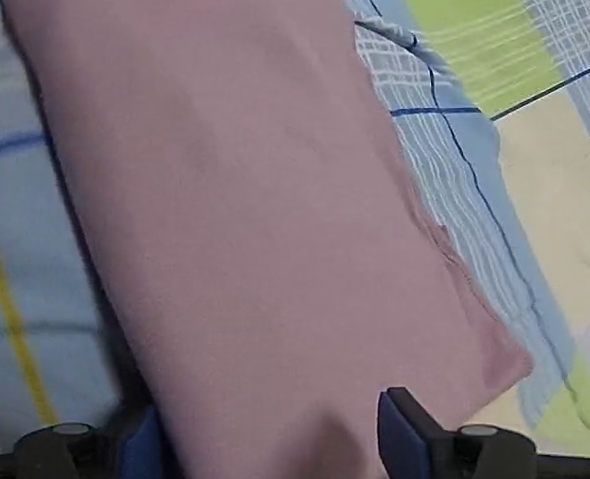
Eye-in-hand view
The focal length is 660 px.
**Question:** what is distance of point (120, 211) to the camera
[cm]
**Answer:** Approximately 16.5 centimeters.

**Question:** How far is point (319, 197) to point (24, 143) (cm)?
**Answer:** Approximately 10.2 centimeters.

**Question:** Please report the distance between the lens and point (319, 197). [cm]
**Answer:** Approximately 22.7 centimeters.

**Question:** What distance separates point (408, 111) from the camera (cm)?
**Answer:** Approximately 35.0 centimeters.

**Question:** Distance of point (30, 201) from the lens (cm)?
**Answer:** Approximately 15.5 centimeters.

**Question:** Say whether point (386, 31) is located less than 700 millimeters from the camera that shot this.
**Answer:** Yes.

